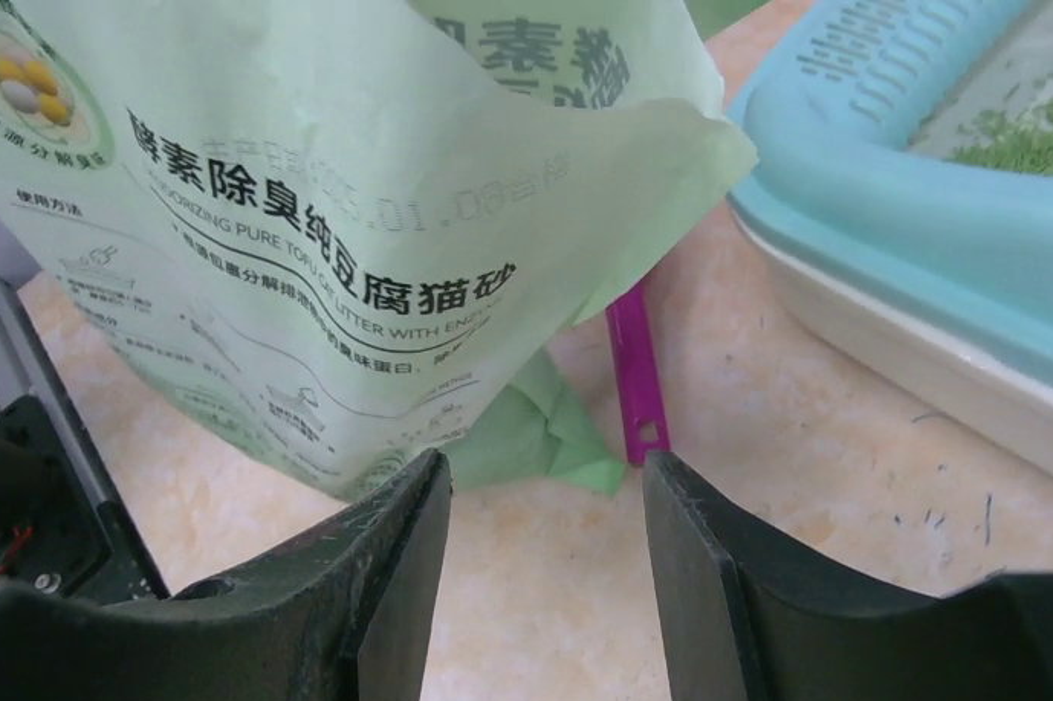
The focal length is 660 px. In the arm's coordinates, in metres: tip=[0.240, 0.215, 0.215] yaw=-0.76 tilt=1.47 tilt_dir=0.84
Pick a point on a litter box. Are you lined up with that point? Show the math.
Litter box: pixel (1010, 286)
Going straight down, the gripper lands at: (664, 649)
Offset right in the image ≈ 0.149 m
Offset up in the image ≈ 0.090 m
Image right, in the arm's axes = (cos(yaw), sin(yaw)) = (cos(-0.76), sin(-0.76)) = (0.725, -0.689)
Image up, in the arm's axes = (-sin(yaw), cos(yaw)) = (0.689, 0.725)
Move = offset right × image right + offset up × image up = 0.149 × (0.725, -0.689) + 0.090 × (0.689, 0.725) = (0.170, -0.037) m
Target = tip + move = (0.240, 0.215) + (0.170, -0.037) = (0.410, 0.178) m
Distance to move = √(0.170² + (-0.037)²) = 0.174 m
Lined up (within 0.02 m)? 0.174 ≥ 0.02, so no
